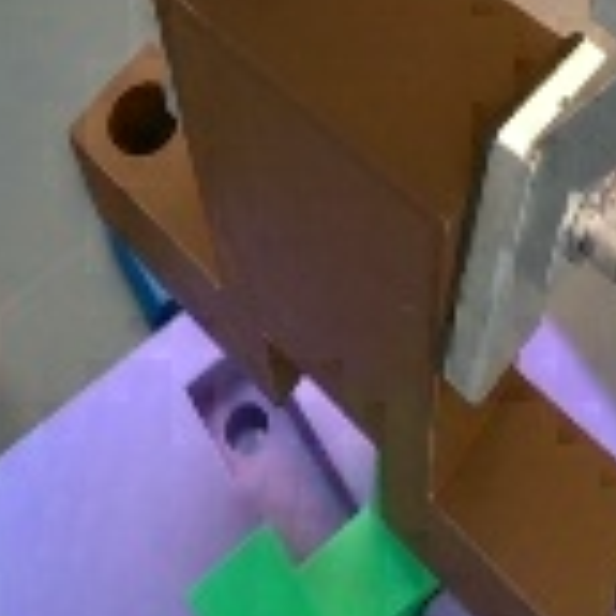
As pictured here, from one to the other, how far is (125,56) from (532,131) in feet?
1.33

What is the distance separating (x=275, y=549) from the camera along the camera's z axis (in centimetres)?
24.9

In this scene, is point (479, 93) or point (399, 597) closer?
point (479, 93)

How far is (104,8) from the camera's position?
1.655 feet

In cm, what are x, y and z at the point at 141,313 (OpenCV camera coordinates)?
(-8.2, 0.2, 41.5)

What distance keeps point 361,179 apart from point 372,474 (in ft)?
0.64

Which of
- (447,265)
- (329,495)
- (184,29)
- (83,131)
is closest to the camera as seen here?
(447,265)

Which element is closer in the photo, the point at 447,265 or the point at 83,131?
the point at 447,265

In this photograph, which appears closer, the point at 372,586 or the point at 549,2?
the point at 372,586

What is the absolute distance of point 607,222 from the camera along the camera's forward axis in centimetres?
11.5

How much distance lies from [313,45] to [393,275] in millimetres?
32

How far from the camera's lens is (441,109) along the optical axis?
0.435ft

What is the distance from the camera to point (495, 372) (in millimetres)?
149

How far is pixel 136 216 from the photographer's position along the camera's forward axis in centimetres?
23.9

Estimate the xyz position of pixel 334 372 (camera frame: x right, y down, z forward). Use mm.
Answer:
(6, 11, 190)

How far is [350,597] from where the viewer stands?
0.29m

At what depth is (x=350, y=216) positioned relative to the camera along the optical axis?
142 mm

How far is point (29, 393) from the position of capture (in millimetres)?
399

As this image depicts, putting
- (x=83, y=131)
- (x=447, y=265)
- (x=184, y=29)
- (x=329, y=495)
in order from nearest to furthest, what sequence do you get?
(x=447, y=265), (x=184, y=29), (x=83, y=131), (x=329, y=495)

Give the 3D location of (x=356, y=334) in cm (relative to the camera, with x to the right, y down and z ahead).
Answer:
(1.0, 0.4, 16.8)

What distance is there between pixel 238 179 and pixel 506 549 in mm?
84

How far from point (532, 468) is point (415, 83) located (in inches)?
3.34

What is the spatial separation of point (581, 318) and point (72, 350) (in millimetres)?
246
